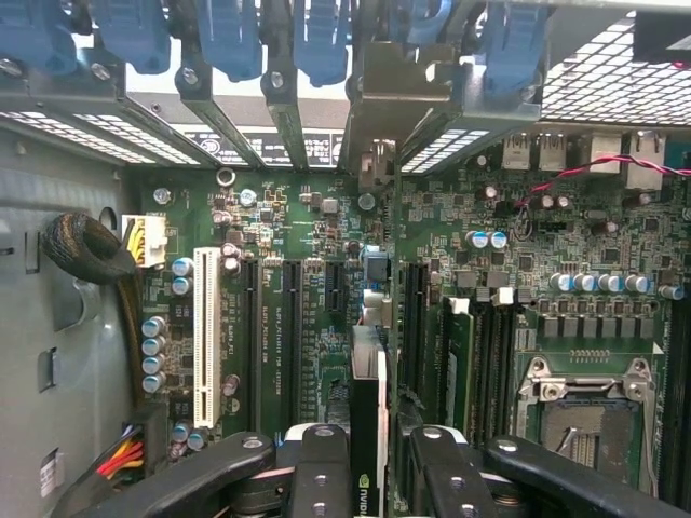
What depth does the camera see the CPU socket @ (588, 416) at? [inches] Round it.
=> about 9 inches
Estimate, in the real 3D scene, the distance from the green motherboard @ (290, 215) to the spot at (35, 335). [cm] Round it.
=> about 11 centimetres
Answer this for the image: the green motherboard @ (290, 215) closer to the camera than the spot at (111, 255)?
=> no
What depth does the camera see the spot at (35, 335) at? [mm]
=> about 145 millimetres
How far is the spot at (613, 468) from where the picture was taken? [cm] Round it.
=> about 23 centimetres
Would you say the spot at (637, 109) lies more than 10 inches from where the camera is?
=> no
